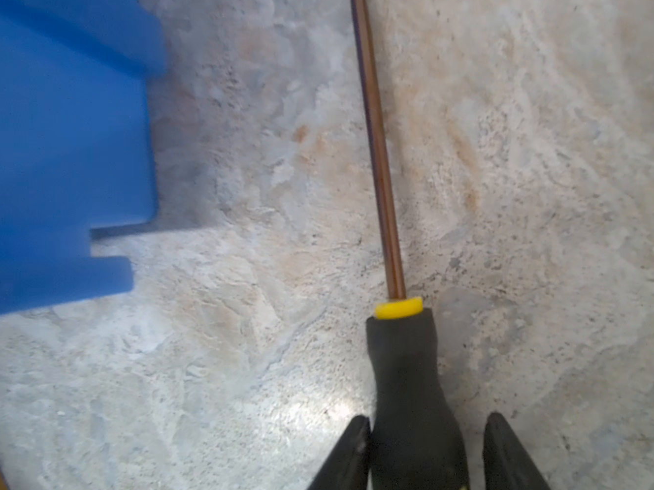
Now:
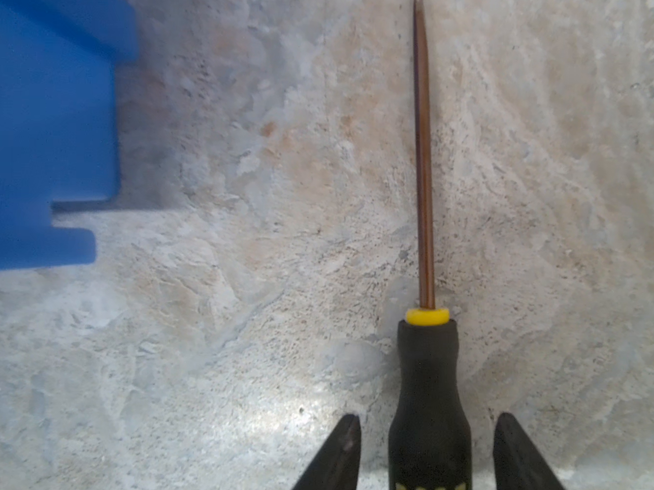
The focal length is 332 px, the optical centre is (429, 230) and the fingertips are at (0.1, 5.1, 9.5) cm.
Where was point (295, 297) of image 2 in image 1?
[338, 315]
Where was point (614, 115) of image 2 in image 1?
out of view
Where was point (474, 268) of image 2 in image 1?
[538, 274]
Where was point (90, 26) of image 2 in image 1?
[115, 41]
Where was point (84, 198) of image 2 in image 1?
[123, 222]
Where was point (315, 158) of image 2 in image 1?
[352, 160]
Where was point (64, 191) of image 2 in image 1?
[103, 216]
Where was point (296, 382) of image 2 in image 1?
[344, 406]
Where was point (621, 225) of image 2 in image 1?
out of view
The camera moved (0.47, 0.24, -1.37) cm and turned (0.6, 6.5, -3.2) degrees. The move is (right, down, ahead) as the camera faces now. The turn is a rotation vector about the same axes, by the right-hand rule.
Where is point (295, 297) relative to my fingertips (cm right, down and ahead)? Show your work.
In image 1: (338, 315)
Lens distortion: small
With the camera's turn undone = (338, 315) rotated by (-0.6, -6.5, 3.2) degrees = (291, 316)
Parallax in y = 316 − 297 = 19 px
Pixels from centre = 316 − 230 = 86 px
Depth = (focal length × move down − pixels from centre × move ahead) ÷ parallax = (332 × 0.24 − 86 × (-1.37)) ÷ 19 = (79.68 − (-117.82)) ÷ 19 = 197.5 ÷ 19 = 10.4 cm
Right of the camera = (x − centre x) × depth ÷ focal length = (295 − 429) × 10.4 ÷ 332 = -4.2 cm
Down from the camera = (y − centre y) × depth ÷ focal length = (297 − 230) × 10.4 ÷ 332 = 2.1 cm
From the fingertips = (right, down, depth) − fingertips = (-4.2, 2.1, 10.4) − (0.1, 5.1, 9.5) = (-4.3, -3.0, 0.9) cm
Is that point where the fingertips would close? no
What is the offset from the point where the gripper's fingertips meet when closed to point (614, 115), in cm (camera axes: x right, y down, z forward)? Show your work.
In image 1: out of view, so can't triangulate
Estimated depth ≈ 11.2 cm
Right of the camera ≈ 6.3 cm
Down from the camera ≈ -3.6 cm
From the fingertips = (right, down, depth) − fingertips = (6.3, -3.6, 11.2) − (0.1, 5.1, 9.5) = (6.2, -8.7, 1.7) cm
Is that point where the fingertips would close? no
